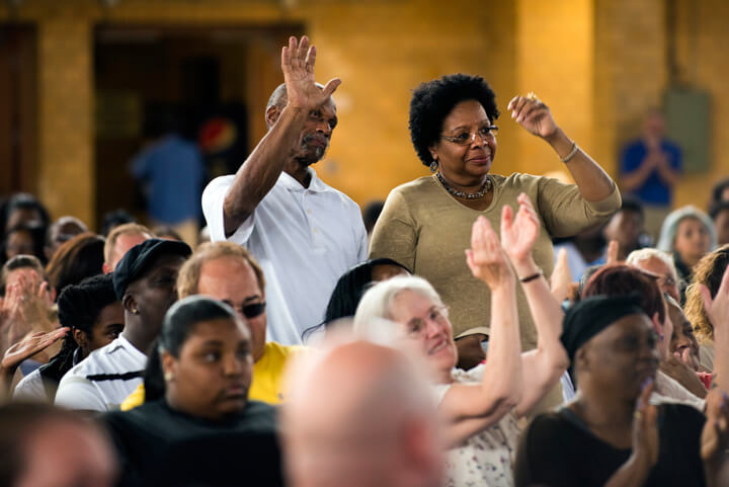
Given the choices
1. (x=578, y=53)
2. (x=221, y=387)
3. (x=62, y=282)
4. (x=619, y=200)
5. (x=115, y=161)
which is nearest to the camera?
(x=221, y=387)

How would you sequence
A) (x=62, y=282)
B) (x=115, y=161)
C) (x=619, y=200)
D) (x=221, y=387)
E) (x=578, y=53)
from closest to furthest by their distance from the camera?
(x=221, y=387)
(x=619, y=200)
(x=62, y=282)
(x=578, y=53)
(x=115, y=161)

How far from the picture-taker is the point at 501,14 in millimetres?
21727

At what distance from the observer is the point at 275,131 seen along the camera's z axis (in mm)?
6813

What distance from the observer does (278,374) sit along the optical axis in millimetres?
5864

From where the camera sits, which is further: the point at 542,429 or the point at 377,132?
the point at 377,132

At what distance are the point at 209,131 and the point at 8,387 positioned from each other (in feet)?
60.4

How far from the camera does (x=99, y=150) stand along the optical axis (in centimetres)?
2659

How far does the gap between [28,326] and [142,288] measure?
2.12 m

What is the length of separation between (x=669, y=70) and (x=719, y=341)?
1531 centimetres

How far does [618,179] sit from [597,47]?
46.1 inches

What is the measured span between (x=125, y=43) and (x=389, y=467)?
83.7 ft

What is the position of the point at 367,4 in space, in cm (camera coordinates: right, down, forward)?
(2, -225, 2173)

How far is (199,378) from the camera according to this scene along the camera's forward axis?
16.2 ft

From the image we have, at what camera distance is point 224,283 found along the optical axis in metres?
5.84

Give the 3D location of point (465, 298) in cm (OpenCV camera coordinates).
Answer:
(31, 17, 707)

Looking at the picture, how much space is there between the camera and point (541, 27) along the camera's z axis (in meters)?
20.8

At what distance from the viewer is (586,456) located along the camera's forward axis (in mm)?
5053

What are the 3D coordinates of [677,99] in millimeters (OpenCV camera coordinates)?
(2779, -1275, 20473)

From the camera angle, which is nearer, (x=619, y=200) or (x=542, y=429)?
(x=542, y=429)

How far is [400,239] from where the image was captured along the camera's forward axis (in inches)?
283

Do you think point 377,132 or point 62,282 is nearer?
point 62,282

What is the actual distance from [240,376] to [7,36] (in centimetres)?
1639
